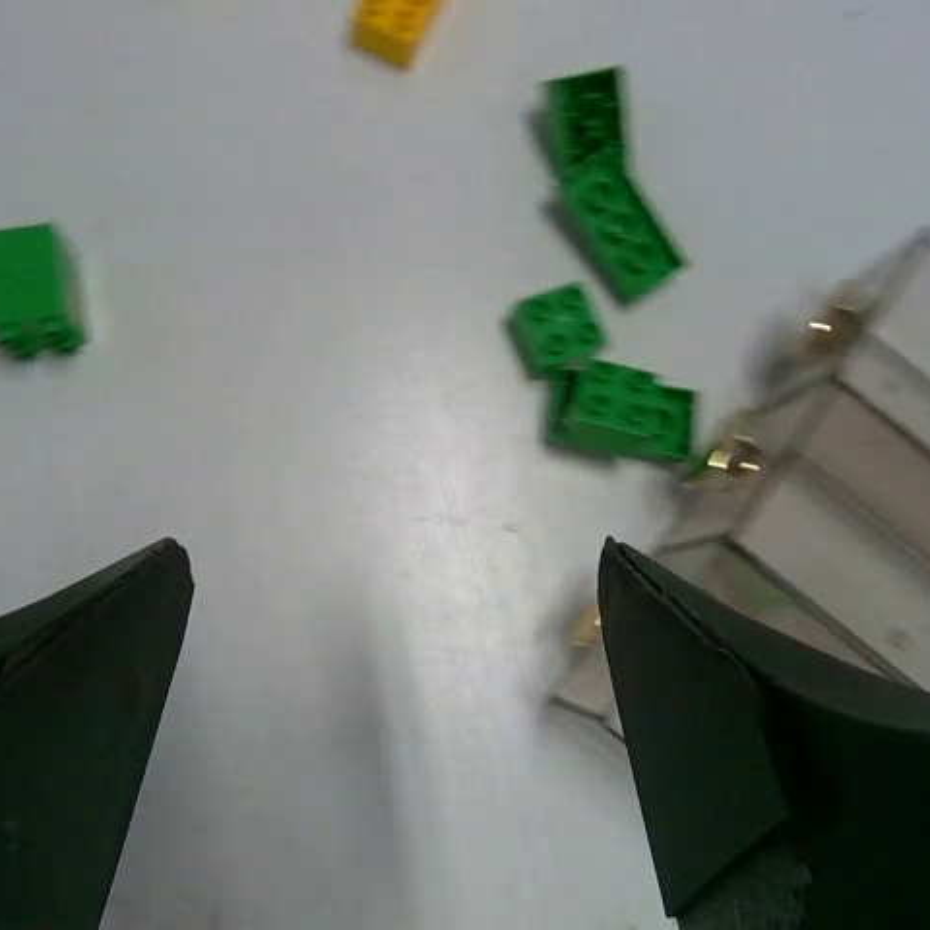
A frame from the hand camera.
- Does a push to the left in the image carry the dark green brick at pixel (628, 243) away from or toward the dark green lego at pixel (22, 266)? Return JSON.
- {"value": "toward"}
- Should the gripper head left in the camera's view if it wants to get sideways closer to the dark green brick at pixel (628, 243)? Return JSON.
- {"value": "no"}
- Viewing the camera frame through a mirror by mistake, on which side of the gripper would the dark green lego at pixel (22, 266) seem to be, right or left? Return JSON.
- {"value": "right"}
